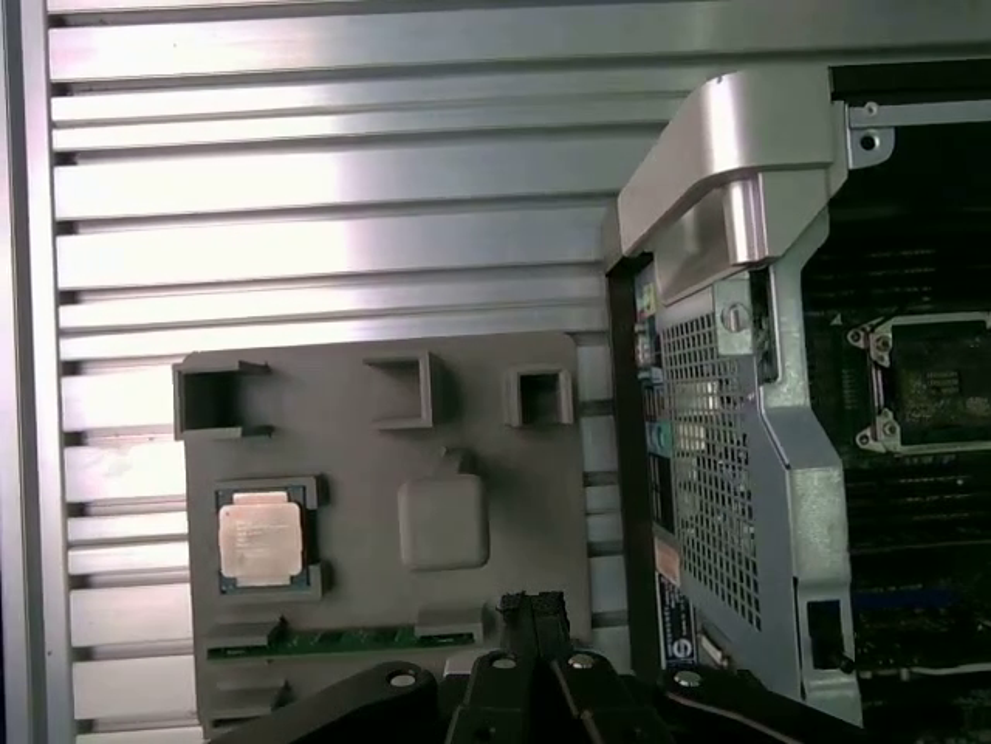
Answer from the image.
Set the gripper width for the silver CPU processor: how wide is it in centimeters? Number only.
4.3
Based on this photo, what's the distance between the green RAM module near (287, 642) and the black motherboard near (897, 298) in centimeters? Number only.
37.5
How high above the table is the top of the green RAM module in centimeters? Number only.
2.2
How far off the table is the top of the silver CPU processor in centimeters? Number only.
2.0
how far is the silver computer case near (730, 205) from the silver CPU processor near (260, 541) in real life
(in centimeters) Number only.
27.3
